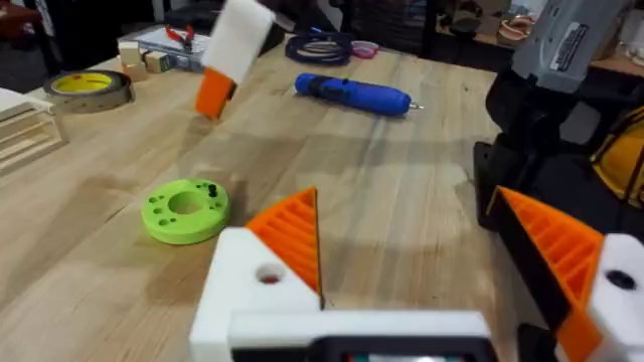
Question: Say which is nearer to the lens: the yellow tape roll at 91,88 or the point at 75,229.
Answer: point at 75,229

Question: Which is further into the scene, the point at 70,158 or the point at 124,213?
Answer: point at 70,158

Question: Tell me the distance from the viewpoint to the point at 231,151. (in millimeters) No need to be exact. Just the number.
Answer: 502

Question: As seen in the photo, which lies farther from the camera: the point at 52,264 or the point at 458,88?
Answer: point at 458,88

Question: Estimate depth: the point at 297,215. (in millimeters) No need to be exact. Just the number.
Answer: 172

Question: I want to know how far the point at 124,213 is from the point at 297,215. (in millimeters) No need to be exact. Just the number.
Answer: 293

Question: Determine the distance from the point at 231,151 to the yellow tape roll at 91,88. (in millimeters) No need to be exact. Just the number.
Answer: 279

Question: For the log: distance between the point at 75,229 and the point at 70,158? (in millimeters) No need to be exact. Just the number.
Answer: 137

